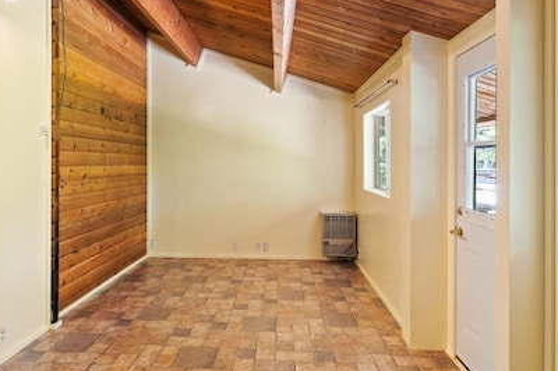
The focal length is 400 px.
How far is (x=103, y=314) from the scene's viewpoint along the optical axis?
3.42 m

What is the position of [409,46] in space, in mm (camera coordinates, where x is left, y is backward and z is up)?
(-913, -2892, 989)

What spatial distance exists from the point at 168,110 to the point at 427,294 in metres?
4.08

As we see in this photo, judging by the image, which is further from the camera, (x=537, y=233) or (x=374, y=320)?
(x=374, y=320)

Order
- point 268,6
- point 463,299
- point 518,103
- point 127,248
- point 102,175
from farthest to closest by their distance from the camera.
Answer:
1. point 127,248
2. point 102,175
3. point 268,6
4. point 463,299
5. point 518,103

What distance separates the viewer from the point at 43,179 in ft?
9.71

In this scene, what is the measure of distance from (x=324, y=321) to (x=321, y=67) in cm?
280

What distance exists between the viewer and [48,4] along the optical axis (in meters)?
2.93

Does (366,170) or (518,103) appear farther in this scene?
(366,170)

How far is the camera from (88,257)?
12.3 ft

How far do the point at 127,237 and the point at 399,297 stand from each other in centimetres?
315

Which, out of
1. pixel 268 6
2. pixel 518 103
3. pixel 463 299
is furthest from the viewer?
pixel 268 6

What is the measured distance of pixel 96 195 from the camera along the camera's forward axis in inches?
153

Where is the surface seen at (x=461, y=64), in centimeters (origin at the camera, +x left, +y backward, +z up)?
(-117, -268, 79)

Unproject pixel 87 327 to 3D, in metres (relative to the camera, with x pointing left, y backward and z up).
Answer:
(1.55, -3.15, -1.13)

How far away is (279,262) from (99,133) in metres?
2.84

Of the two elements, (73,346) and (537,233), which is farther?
(73,346)

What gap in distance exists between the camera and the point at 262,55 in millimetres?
4974

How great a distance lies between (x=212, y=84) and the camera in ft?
18.1

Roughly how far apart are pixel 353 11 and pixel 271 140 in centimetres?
296

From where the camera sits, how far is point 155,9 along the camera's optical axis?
11.1 ft

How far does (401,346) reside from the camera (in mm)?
3007

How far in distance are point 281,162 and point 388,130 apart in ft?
6.45
